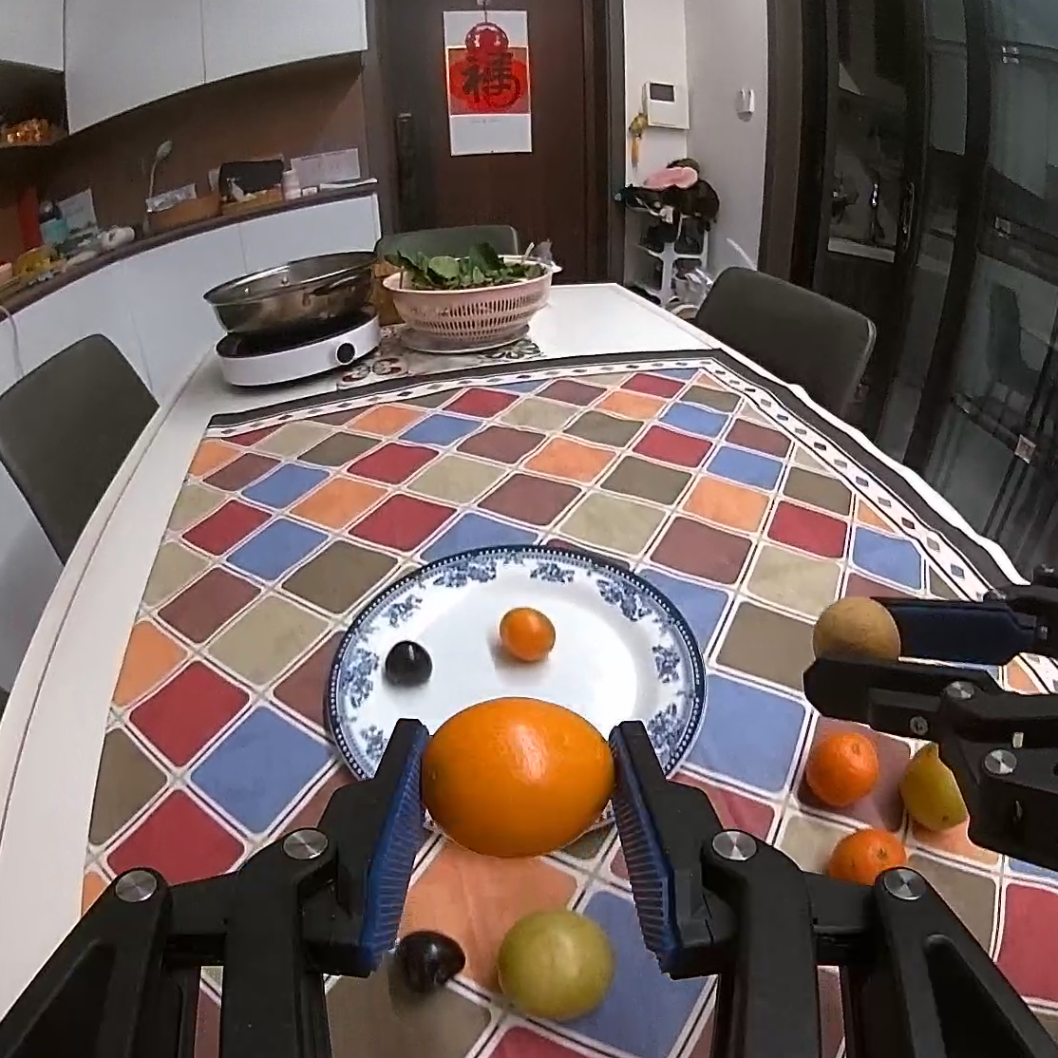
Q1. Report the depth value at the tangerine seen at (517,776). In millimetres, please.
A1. 95 mm.

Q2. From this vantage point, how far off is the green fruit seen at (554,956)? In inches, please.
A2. 7.5 in.

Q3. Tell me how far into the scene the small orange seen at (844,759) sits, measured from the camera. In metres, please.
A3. 0.256 m.

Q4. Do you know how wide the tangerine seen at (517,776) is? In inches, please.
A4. 1.4 in.

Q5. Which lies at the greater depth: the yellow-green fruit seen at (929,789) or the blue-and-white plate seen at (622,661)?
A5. The blue-and-white plate.

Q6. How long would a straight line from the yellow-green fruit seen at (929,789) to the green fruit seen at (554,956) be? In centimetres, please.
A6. 20.5 cm.

